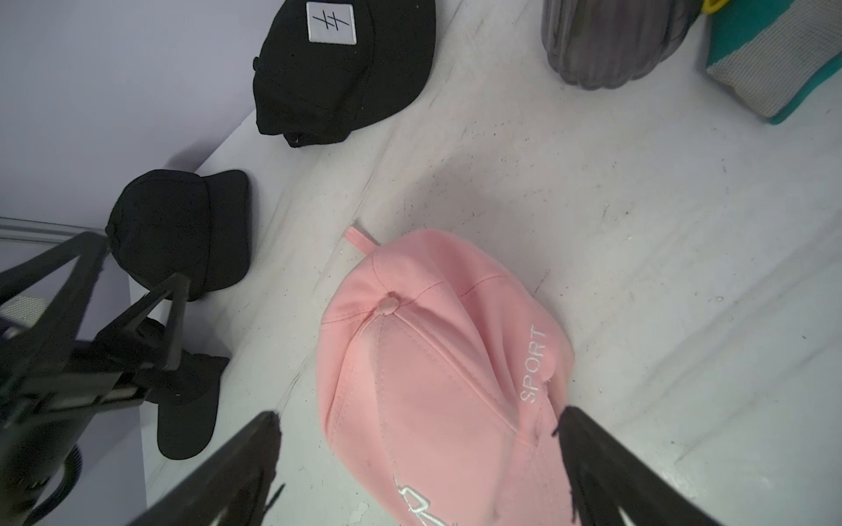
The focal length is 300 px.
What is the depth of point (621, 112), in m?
0.239
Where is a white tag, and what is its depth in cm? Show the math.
Location: (331, 28)
Edge pixels: (307, 21), (354, 24)
Size in the image = √((354 − 307)² + (24 − 21)²) = 47 px
Actual size ≈ 5.1 cm
Depth = focal length × actual size / size in the image = 300 × 5.1 / 47 = 32.6 cm
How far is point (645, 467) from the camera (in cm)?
6.8
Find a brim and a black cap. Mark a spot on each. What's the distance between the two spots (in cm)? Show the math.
Brim: at (229, 254), depth ≈ 44.9 cm
Black cap: at (326, 88), depth ≈ 32.7 cm
Offset in the image plane ≈ 25.1 cm
Depth offset = 44.9 − 32.7 = 12.2 cm
Total distance = √(offset in the image plane² + depth offset²) = √(25.1² + 12.2²) = 27.9 cm
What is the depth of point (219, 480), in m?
0.069
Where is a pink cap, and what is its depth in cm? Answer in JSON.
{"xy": [442, 349], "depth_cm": 16.9}
